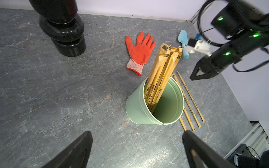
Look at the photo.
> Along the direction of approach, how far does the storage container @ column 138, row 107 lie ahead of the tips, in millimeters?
About 100 millimeters, forward only.
